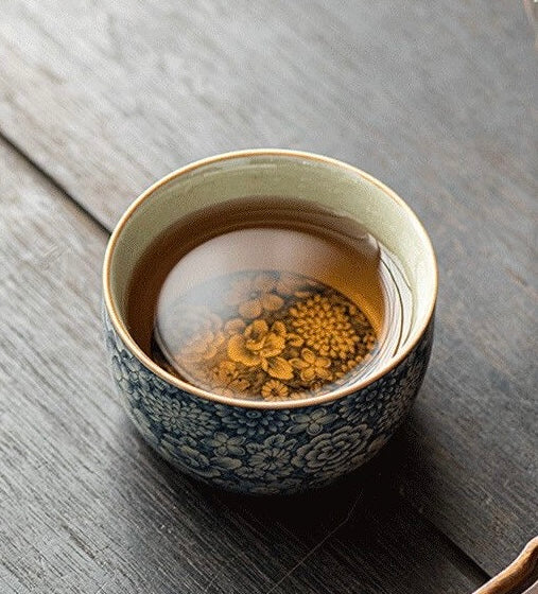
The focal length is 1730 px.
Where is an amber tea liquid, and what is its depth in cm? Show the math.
Position in the image: (267, 300)
Edges: (129, 296), (410, 304)
Span in the image = sqrt((410 - 129)^2 + (304 - 296)^2) = 281 px
Real span ≈ 6.7 cm
Depth = focal length * real span / span in the image = 1730 * 6.7 / 281 = 41.2 cm
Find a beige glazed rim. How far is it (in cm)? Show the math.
Position in the image: (233, 400)
Edges: (103, 279), (434, 289)
Span in the image = sqrt((434 - 103)^2 + (289 - 279)^2) = 331 px
Real span ≈ 7.2 cm
Depth = focal length * real span / span in the image = 1730 * 7.2 / 331 = 37.6 cm
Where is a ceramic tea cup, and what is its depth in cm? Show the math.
Position in the image: (259, 423)
Edges: (259, 490), (281, 153)
Span in the image = sqrt((281 - 259)^2 + (490 - 153)^2) = 338 px
Real span ≈ 7.5 cm
Depth = focal length * real span / span in the image = 1730 * 7.5 / 338 = 38.4 cm
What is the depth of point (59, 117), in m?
0.484
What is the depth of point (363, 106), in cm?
48.7
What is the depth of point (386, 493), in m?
0.412
